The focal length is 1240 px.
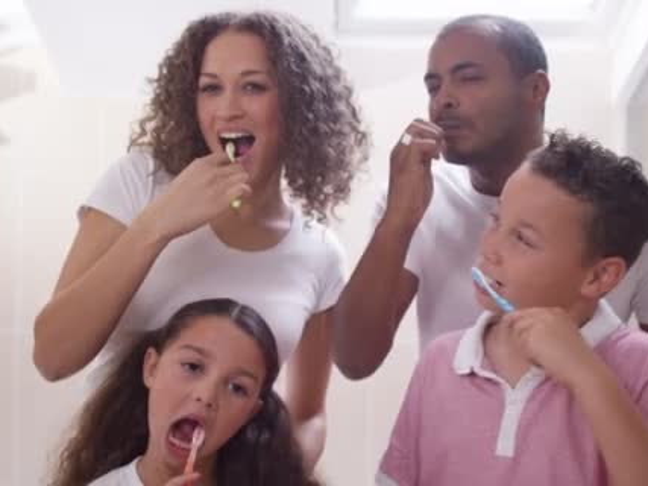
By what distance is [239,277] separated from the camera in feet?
4.09

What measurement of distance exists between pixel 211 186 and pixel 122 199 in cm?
10

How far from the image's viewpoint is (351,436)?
49.9 inches

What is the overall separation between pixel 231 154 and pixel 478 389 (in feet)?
1.12

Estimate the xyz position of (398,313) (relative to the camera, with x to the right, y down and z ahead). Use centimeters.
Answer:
(8, 7, 126)

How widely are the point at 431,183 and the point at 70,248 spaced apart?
38cm

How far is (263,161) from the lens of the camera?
1258 millimetres

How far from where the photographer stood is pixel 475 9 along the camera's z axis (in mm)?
1303

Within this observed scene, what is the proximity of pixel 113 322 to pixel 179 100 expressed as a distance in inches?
9.3

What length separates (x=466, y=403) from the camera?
3.89 ft

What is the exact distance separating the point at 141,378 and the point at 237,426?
107 mm

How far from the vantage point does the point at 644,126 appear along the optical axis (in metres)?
1.29

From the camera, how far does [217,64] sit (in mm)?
1263

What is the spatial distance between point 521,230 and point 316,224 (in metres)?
0.22

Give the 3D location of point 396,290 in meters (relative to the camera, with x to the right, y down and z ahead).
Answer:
(0.07, 0.05, 1.25)

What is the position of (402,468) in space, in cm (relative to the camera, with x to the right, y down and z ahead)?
(8, 22, 122)

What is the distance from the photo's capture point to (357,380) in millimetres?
1271

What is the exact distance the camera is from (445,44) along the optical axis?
1.28 metres
